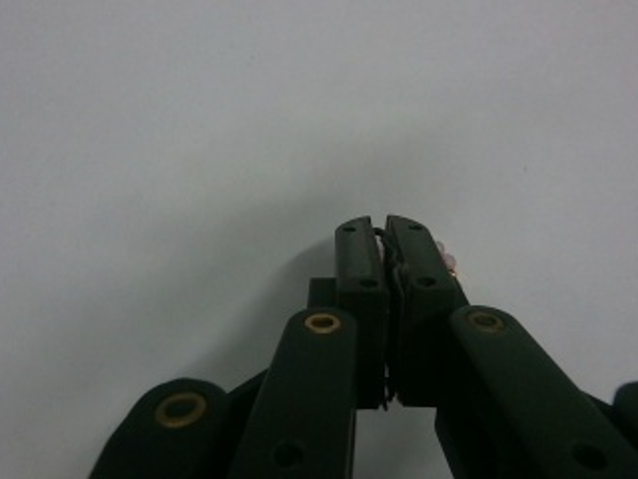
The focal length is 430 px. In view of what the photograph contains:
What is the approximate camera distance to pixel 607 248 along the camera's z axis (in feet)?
0.381

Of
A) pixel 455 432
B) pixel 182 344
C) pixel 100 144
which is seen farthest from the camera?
pixel 100 144

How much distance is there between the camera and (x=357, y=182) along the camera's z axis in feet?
0.410

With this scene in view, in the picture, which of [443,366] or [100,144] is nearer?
[443,366]

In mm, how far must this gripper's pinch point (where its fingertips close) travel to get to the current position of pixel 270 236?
30

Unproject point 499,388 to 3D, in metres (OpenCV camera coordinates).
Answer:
(0.024, 0.020, 0.056)

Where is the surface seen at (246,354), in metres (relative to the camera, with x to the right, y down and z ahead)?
(-0.018, 0.028, 0.108)

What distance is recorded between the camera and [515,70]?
0.139 m

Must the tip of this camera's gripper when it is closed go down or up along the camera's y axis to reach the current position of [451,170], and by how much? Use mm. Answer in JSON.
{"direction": "up", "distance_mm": 28}

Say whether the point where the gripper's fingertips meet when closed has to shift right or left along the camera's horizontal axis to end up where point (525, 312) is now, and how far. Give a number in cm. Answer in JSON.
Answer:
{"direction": "right", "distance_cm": 3.9}

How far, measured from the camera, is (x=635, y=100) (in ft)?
0.440

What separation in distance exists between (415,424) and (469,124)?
0.088 metres

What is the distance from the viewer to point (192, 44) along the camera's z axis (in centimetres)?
14.5

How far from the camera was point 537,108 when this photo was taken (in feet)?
0.438

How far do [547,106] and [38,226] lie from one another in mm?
155

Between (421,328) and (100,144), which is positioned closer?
(421,328)

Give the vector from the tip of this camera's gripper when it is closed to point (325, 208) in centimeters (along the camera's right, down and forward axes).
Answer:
(-1.2, -1.6, 0.9)

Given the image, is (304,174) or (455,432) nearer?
(455,432)

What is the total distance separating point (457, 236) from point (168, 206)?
8.1 cm

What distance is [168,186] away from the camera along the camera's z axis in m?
0.126

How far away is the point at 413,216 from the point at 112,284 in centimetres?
8.3

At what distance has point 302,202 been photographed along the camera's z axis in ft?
0.404

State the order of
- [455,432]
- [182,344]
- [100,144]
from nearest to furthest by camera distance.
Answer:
[455,432]
[182,344]
[100,144]

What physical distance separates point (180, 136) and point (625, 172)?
13.4cm

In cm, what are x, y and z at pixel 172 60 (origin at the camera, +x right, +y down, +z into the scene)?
(-4.8, -5.8, 14.3)

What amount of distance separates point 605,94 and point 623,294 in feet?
0.219

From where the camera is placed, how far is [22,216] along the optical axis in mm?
123
